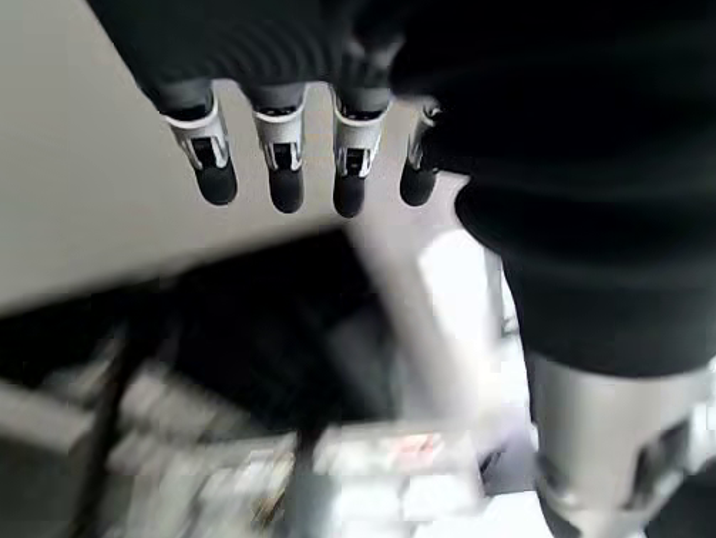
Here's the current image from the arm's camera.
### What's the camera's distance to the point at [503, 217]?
Close to 0.107 m.

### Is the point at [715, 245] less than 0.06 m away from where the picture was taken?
no

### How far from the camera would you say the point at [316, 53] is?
0.080 m, roughly.

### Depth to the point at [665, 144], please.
The point at [665, 144] sits about 0.074 m away.

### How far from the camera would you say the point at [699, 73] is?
Maybe 0.066 m.

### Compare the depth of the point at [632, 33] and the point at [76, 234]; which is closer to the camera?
The point at [632, 33] sits closer.

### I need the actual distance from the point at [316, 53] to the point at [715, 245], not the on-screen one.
About 0.086 m apart.

